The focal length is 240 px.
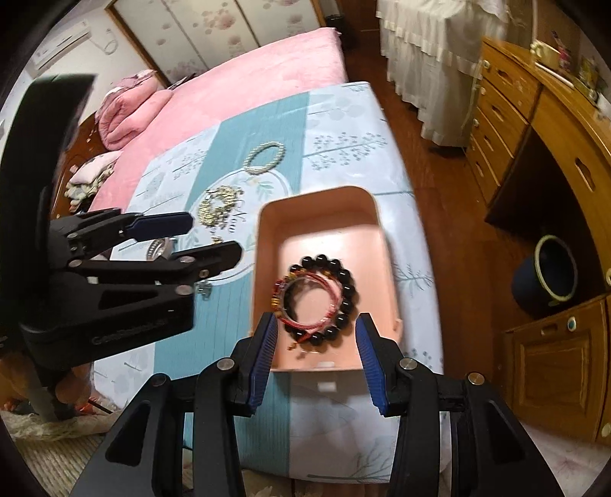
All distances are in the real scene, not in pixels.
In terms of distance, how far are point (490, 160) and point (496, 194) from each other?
146 mm

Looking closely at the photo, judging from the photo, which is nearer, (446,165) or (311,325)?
(311,325)

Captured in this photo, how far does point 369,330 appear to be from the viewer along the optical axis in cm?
10.1

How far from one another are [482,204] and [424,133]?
489 millimetres

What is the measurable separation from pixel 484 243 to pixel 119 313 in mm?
1133

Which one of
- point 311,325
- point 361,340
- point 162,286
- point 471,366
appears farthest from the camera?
point 471,366

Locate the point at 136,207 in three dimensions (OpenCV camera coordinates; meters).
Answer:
(-0.463, -0.146, 0.468)

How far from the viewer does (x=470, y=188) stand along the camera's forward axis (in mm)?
942

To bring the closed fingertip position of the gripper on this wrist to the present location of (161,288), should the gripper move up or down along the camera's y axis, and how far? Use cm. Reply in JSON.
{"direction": "up", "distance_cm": 2.6}

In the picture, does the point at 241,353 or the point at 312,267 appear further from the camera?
the point at 312,267

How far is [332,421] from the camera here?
0.644 feet

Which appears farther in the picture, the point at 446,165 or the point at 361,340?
the point at 446,165

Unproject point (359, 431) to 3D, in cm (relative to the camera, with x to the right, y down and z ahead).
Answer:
(4.5, 16.6, 18.5)

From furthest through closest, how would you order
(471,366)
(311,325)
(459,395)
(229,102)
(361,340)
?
(229,102) → (471,366) → (311,325) → (361,340) → (459,395)

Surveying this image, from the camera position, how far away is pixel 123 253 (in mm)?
411

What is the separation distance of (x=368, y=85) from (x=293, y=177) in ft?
1.018

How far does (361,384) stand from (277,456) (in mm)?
129

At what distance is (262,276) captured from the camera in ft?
0.792

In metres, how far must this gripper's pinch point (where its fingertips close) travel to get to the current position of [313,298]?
0.122

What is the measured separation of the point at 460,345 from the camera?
2.385ft

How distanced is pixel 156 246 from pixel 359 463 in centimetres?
45.5

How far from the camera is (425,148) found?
3.599 ft

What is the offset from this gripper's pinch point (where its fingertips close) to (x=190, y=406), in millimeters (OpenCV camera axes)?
(-45, 15, -66)

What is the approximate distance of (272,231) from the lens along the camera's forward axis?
27.8cm

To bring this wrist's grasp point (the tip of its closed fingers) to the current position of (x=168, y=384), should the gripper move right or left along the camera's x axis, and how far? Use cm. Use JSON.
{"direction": "left", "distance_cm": 5.3}

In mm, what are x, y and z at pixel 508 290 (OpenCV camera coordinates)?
(818, 115, 737)

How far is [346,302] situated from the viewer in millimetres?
227
